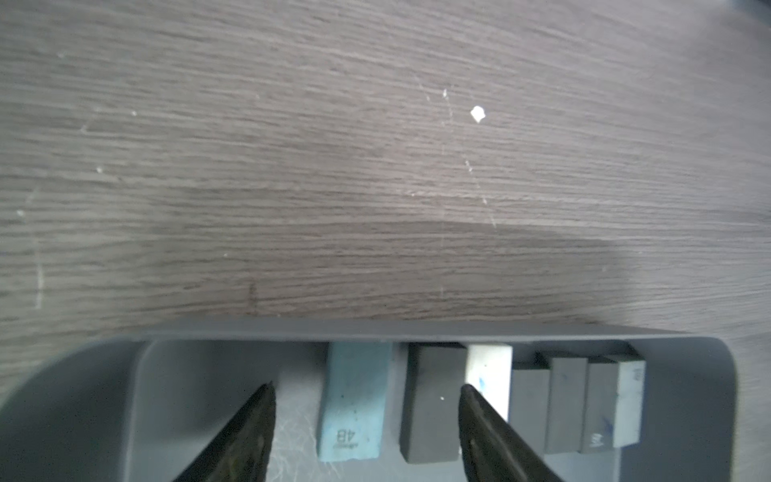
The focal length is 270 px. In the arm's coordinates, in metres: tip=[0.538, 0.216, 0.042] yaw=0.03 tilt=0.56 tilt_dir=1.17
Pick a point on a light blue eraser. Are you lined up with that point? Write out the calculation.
Light blue eraser: pixel (354, 401)
Spot straight below the gripper: (365, 377)
Gap right in the image ≈ -0.003 m
Gap up in the image ≈ -0.009 m
Image right, in the arm's axes = (cos(yaw), sin(yaw)) = (cos(0.03), sin(0.03)) = (1.000, 0.030)
Image up, in the arm's axes = (-sin(yaw), cos(yaw)) = (-0.030, 1.000)
Move = gap right × image right + gap up × image up = -0.003 × (1.000, 0.030) + (-0.009) × (-0.030, 1.000) = (-0.003, -0.009) m
Target = tip + move = (0.538, 0.216) + (-0.003, -0.009) = (0.535, 0.207) m
Distance to move = √((-0.003)² + (-0.009)²) = 0.009 m
Lined up (within 0.02 m)? 0.009 < 0.02, so yes
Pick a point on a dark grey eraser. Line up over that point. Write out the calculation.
Dark grey eraser: pixel (432, 405)
Spot straight below the gripper: (365, 377)
Gap right in the image ≈ 0.032 m
Gap up in the image ≈ -0.015 m
Image right, in the arm's axes = (cos(yaw), sin(yaw)) = (cos(0.03), sin(0.03)) = (1.000, 0.030)
Image up, in the arm's axes = (-sin(yaw), cos(yaw)) = (-0.030, 1.000)
Move = gap right × image right + gap up × image up = 0.032 × (1.000, 0.030) + (-0.015) × (-0.030, 1.000) = (0.032, -0.014) m
Target = tip + move = (0.538, 0.216) + (0.032, -0.014) = (0.570, 0.202) m
Distance to move = √(0.032² + (-0.014)²) = 0.035 m
Lined up before moving (within 0.02 m)? 0.035 ≥ 0.02, so no
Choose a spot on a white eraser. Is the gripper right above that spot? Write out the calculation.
White eraser: pixel (490, 372)
Spot straight below the gripper: (365, 377)
Gap right in the image ≈ 0.058 m
Gap up in the image ≈ -0.003 m
Image right, in the arm's axes = (cos(yaw), sin(yaw)) = (cos(0.03), sin(0.03)) = (1.000, 0.030)
Image up, in the arm's axes = (-sin(yaw), cos(yaw)) = (-0.030, 1.000)
Move = gap right × image right + gap up × image up = 0.058 × (1.000, 0.030) + (-0.003) × (-0.030, 1.000) = (0.058, -0.001) m
Target = tip + move = (0.538, 0.216) + (0.058, -0.001) = (0.596, 0.215) m
Distance to move = √(0.058² + (-0.001)²) = 0.058 m
Lined up (within 0.02 m)? 0.058 ≥ 0.02, so no
